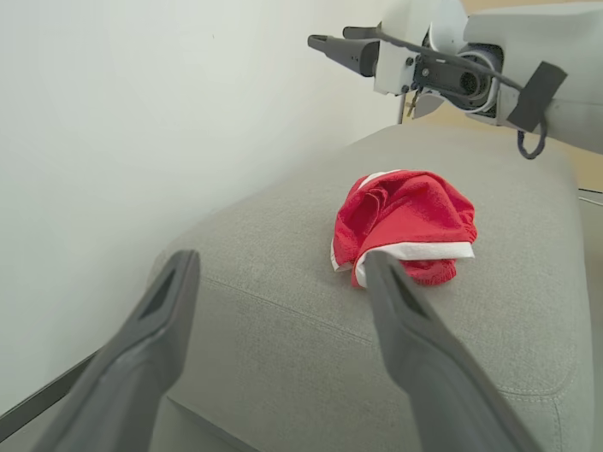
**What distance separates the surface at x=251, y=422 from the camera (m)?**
0.507 m

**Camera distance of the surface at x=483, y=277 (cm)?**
48.6 cm

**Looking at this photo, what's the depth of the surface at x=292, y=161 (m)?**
1.232 m

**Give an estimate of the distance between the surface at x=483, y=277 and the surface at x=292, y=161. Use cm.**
82.3 cm

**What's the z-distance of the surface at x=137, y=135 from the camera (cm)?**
74.6 cm

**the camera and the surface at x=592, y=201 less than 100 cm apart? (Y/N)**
N

